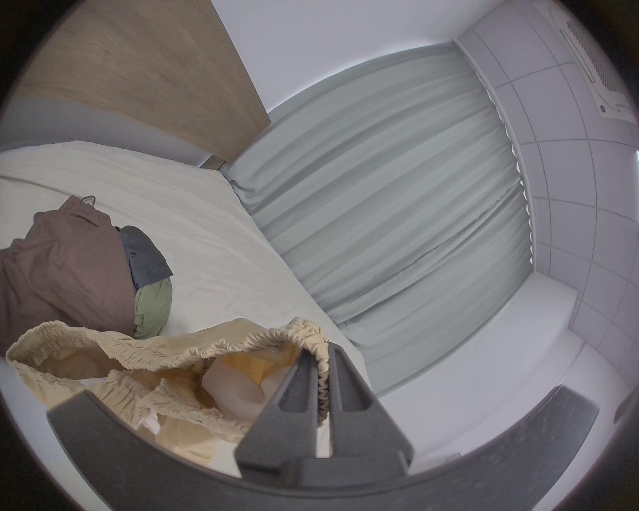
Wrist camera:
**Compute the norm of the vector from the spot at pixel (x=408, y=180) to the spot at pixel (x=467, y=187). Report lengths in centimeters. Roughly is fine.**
60 cm

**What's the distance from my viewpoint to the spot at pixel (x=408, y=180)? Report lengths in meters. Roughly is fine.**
1.10 m

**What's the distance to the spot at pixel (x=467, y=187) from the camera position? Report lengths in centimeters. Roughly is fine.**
111 cm

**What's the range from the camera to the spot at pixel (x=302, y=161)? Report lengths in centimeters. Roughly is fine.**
104 cm

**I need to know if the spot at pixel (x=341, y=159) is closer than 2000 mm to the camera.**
Yes

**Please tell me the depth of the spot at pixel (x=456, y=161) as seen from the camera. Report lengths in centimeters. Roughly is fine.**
104 cm

